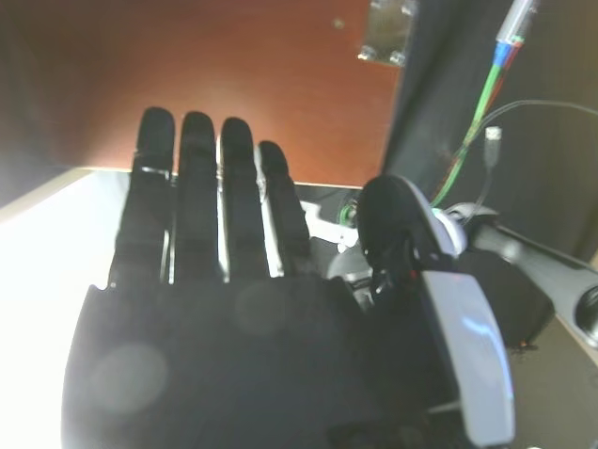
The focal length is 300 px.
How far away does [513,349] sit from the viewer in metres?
1.081

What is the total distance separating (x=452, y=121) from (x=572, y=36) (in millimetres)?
308

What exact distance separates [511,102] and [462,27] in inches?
8.29

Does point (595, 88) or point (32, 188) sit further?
point (595, 88)

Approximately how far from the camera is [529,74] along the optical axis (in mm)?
674

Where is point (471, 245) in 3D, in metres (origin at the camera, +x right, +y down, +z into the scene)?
(0.324, 0.039, 0.553)

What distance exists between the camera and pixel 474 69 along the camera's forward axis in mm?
680

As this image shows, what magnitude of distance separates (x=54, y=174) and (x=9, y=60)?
0.273 ft

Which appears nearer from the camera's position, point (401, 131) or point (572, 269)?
point (572, 269)

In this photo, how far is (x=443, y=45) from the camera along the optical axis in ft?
2.160

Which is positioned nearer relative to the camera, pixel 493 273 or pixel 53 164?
pixel 53 164

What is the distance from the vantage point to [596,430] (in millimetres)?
1175

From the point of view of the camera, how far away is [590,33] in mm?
643

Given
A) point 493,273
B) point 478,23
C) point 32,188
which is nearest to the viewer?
point 32,188

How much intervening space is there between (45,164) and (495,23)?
83.9cm

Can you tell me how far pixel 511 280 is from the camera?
959 mm

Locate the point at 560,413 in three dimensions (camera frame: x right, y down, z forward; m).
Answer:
(1.134, 0.814, 1.162)

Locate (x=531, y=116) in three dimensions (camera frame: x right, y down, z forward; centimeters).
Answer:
(57.1, -26.7, 71.7)

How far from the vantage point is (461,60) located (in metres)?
0.672

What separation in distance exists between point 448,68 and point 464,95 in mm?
77

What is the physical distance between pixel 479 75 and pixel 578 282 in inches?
20.41

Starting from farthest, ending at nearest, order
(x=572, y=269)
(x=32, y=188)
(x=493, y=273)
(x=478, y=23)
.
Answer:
1. (x=493, y=273)
2. (x=478, y=23)
3. (x=572, y=269)
4. (x=32, y=188)

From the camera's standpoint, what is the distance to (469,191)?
2.617 ft
